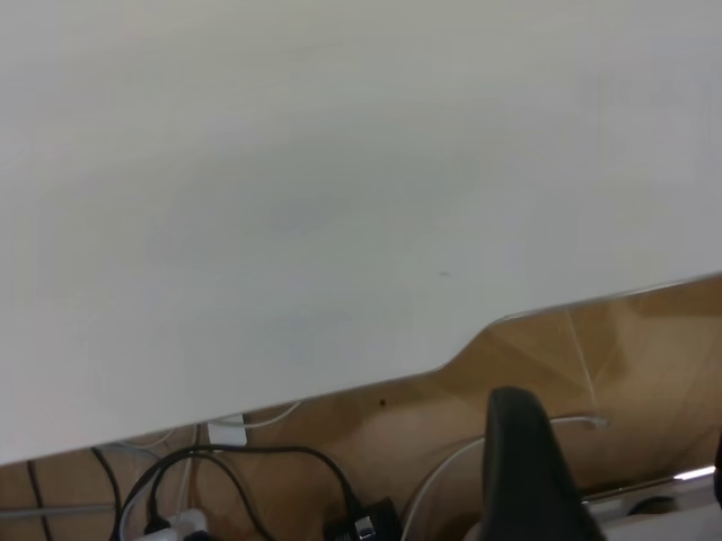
**Question:** How far off is the surface at (410, 274) from whoever took this picture?
**Answer:** 45.0 cm.

**Question:** How distant is the surface at (568, 206) from the surface at (193, 194)?
**Answer:** 24.9 cm.

**Question:** distance camera the surface at (568, 206)
**Answer:** 46.1 cm.

**Question:** What's the depth of the surface at (326, 442) in this frame?
**Answer:** 122.0 cm.

**Question:** how far away is the surface at (380, 458) from the camera in this shot
**Answer:** 121.6 cm.

**Question:** What's the depth to the surface at (512, 342)?
**Answer:** 128.9 cm.

